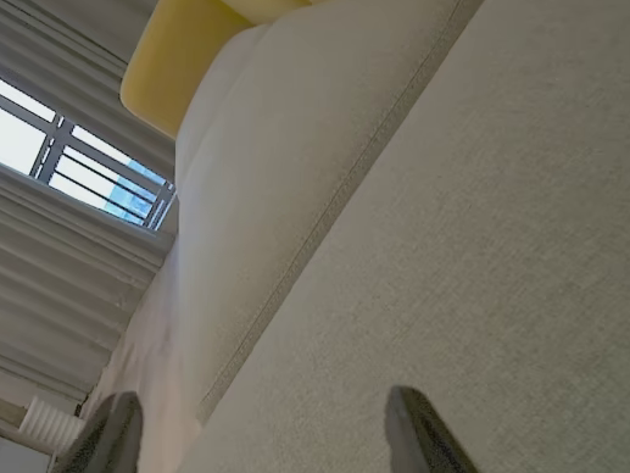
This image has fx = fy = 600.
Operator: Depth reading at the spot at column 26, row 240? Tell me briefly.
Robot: It's 3.71 metres away.
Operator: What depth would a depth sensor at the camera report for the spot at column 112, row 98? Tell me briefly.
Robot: Estimated at 3.60 metres.
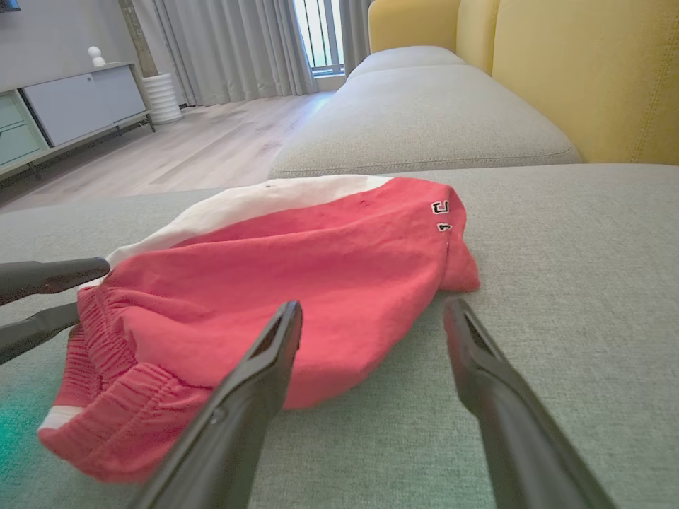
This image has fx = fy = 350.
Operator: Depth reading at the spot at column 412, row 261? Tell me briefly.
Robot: It's 0.19 metres away.
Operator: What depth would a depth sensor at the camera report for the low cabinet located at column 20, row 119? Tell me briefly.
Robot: Estimated at 1.95 metres.
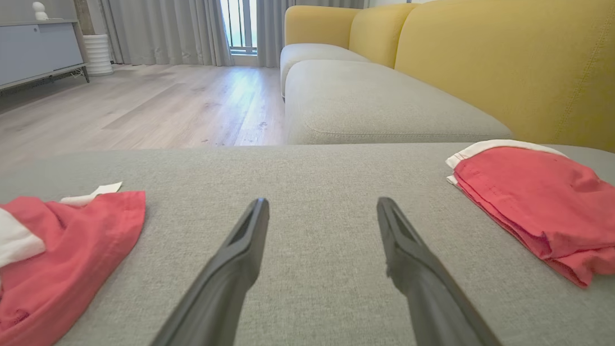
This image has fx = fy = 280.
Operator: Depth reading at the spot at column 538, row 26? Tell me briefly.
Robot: It's 0.65 metres away.
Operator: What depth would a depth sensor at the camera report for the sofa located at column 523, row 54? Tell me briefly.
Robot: Estimated at 0.69 metres.
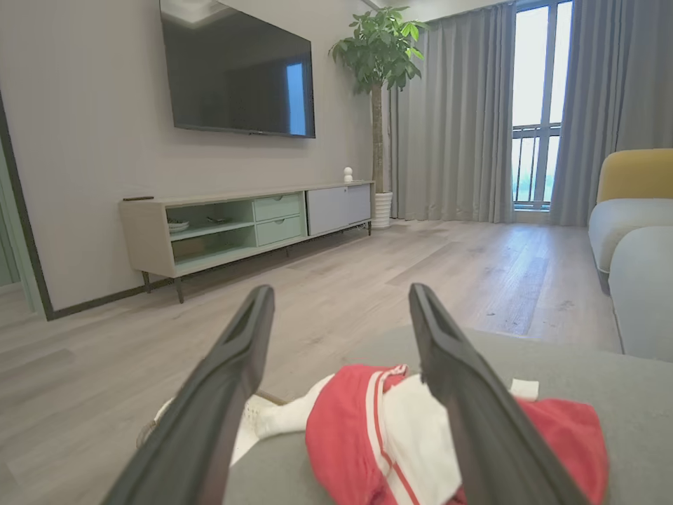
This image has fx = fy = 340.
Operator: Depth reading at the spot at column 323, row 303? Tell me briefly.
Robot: It's 1.64 metres away.
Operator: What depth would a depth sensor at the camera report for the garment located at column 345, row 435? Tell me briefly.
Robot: Estimated at 0.27 metres.
